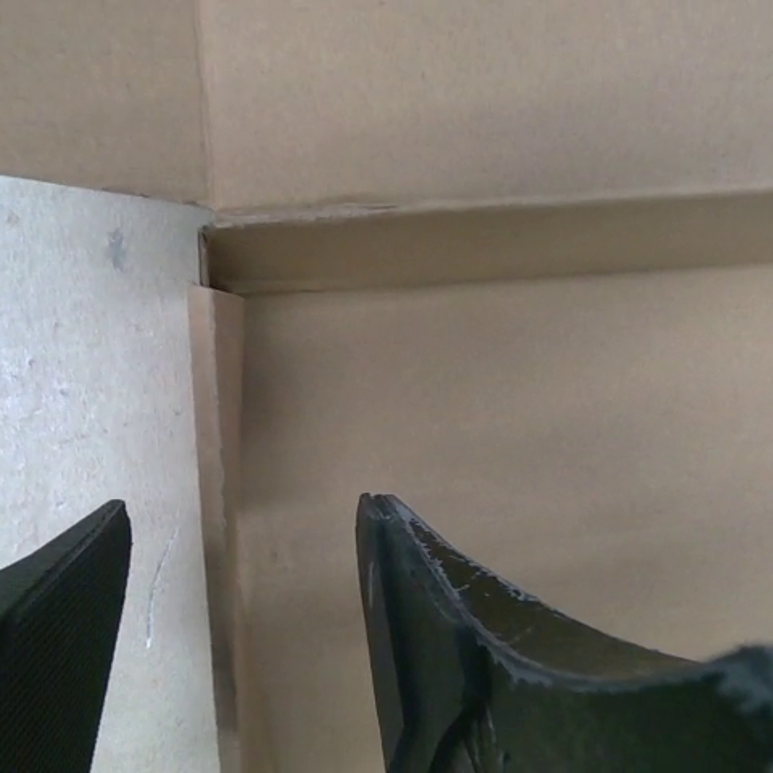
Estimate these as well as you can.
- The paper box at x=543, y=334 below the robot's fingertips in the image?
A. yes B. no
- B
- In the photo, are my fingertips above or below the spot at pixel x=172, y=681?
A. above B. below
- A
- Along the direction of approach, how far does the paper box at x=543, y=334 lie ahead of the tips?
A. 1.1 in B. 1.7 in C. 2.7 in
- C
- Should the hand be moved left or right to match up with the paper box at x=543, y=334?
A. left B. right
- B
